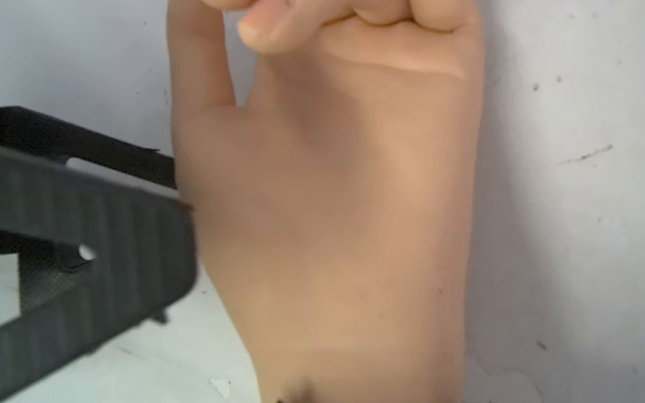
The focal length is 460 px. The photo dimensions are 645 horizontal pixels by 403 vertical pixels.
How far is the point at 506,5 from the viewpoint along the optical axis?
12.9cm

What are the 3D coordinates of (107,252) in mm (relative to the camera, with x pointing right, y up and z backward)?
(-33, -7, -75)

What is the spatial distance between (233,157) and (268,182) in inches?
0.53

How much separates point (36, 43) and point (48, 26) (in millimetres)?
11

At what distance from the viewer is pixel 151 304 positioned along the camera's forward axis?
0.255 feet

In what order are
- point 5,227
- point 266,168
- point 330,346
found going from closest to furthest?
point 5,227 → point 330,346 → point 266,168

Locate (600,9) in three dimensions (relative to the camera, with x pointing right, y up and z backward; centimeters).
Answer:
(7.7, 5.0, -11.6)

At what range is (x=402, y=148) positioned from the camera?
0.342 ft

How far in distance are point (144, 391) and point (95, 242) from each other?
0.427 feet

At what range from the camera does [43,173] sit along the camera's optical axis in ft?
0.236

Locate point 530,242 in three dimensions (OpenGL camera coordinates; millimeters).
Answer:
(57, -10, -120)

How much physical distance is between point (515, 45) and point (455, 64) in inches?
1.26

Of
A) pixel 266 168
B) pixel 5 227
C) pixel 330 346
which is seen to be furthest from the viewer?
pixel 266 168

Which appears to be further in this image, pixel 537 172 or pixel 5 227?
pixel 537 172

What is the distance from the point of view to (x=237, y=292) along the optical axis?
113mm

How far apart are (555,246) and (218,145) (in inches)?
3.69

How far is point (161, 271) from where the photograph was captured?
0.078 m

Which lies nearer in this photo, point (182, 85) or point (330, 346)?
point (330, 346)

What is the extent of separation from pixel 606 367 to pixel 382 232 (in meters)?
0.066

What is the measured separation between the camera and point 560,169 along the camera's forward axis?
4.63 inches

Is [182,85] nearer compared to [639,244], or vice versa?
[639,244]

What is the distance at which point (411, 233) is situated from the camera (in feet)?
0.321

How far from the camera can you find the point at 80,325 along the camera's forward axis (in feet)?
0.247
